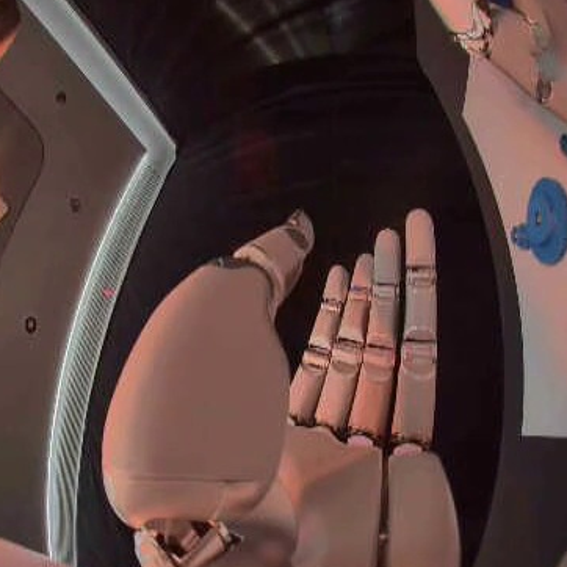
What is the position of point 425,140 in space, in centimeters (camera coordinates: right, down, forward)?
(56.5, -46.1, 67.3)

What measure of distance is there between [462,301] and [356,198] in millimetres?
435

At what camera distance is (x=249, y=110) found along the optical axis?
1.22m

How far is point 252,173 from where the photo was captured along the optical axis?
969 mm

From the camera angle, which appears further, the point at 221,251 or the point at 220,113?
the point at 220,113

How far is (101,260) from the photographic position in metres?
1.00

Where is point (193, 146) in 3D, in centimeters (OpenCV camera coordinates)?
(-65.7, -82.9, 137.9)

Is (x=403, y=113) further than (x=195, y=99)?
No

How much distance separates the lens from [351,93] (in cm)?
91.0

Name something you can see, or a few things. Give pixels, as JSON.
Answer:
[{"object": "white task board", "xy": [541, 325]}, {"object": "blue gear", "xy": [542, 221]}]

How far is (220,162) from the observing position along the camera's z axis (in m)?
1.13

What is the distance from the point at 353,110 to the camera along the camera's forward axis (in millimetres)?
864

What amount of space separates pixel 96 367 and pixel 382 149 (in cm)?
173.8

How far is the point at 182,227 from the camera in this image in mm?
1054

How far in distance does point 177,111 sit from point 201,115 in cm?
19.0

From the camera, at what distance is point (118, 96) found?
95.6 centimetres

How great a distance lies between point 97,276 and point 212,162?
0.90m

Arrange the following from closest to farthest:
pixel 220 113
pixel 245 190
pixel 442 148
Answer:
pixel 442 148
pixel 245 190
pixel 220 113
